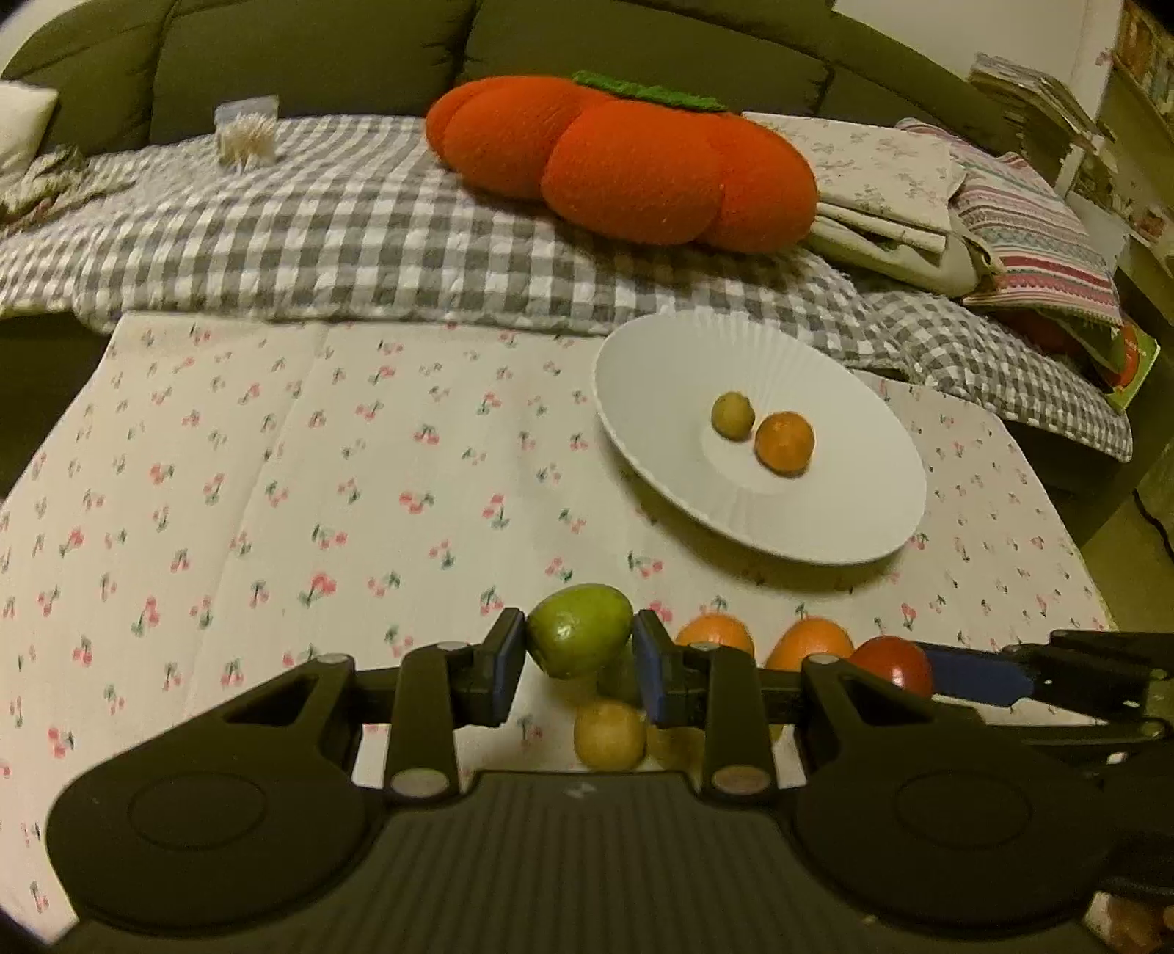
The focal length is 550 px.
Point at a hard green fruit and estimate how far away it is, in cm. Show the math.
Pixel: (577, 627)
Opposite edges: (537, 662), (620, 592)
Size in pixels = sqrt((620 - 537)^2 + (662 - 592)^2) = 109 px
Physical size: about 3.1 cm
Distance = focal length * physical size / size in pixels = 550 * 3.1 / 109 = 15.6 cm
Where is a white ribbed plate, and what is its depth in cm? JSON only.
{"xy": [662, 369], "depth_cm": 34.0}
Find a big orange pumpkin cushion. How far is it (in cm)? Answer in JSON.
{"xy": [633, 170], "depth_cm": 32.9}
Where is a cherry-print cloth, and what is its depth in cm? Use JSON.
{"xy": [246, 501], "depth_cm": 24.3}
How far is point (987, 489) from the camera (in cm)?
36.6
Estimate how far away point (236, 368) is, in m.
0.307
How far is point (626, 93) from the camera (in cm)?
37.3
